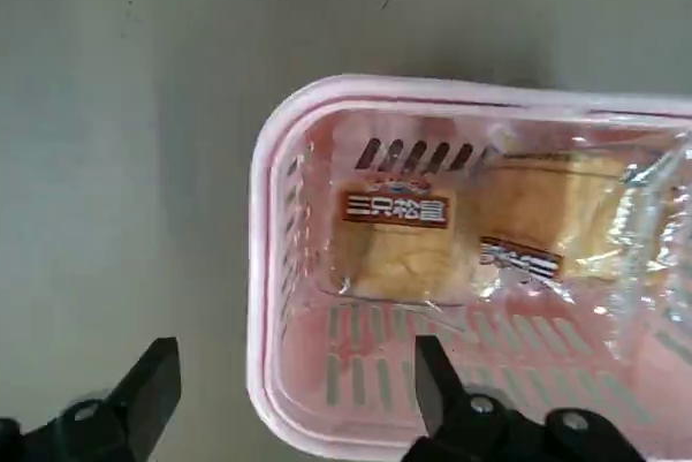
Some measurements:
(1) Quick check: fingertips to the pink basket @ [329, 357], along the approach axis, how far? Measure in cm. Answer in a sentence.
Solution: The axial distance from the jaws to the pink basket is 13.9 centimetres.
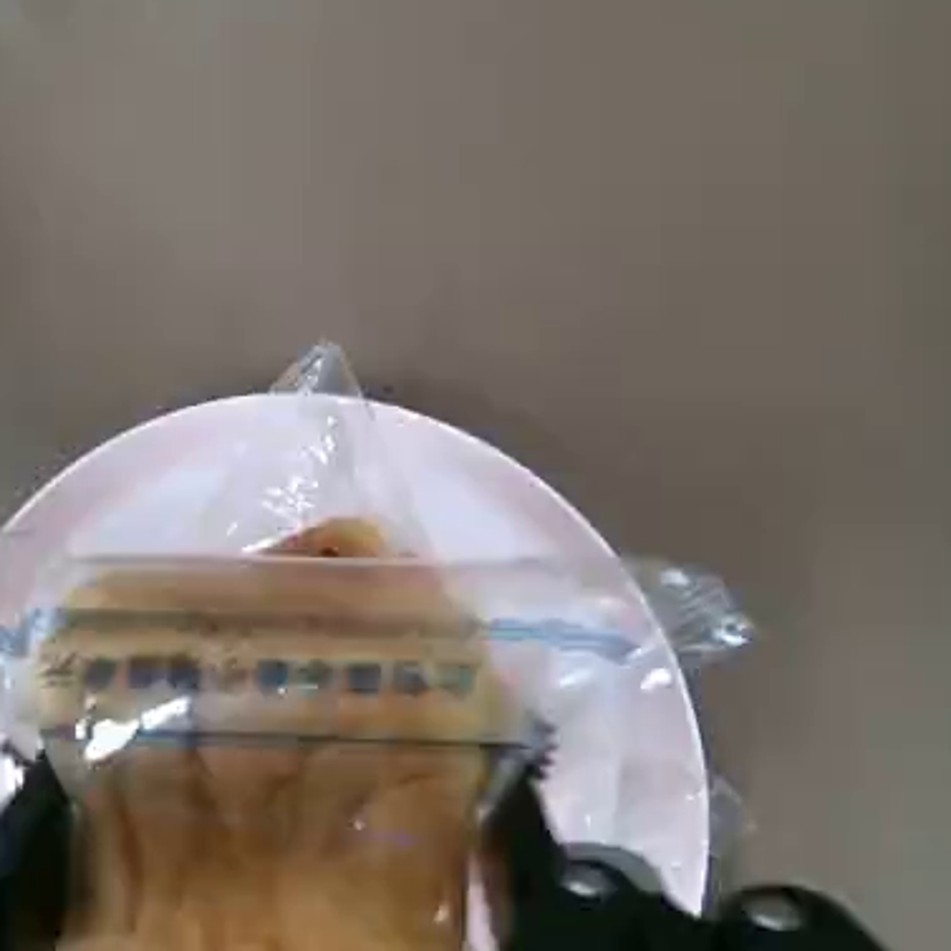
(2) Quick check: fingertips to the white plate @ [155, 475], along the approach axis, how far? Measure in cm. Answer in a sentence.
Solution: The axial distance from the jaws to the white plate is 8.9 centimetres.
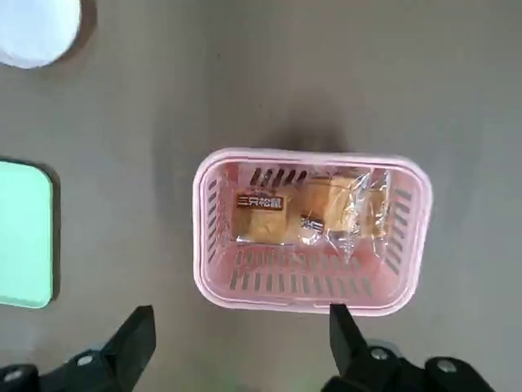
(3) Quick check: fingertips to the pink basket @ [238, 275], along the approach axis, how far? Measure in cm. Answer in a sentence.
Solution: The axial distance from the jaws to the pink basket is 29.1 centimetres.
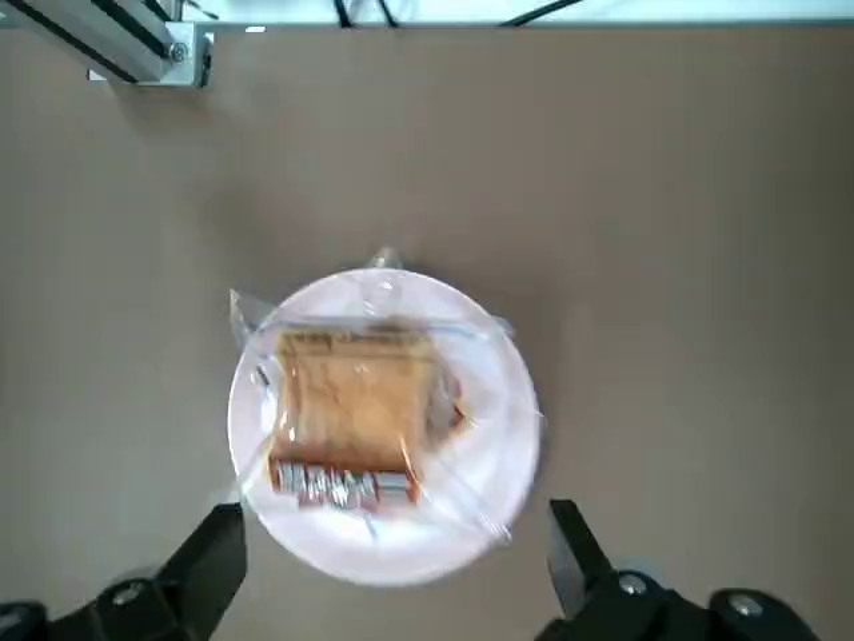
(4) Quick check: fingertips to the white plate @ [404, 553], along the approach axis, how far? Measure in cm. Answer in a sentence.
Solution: The axial distance from the jaws to the white plate is 14.3 centimetres.
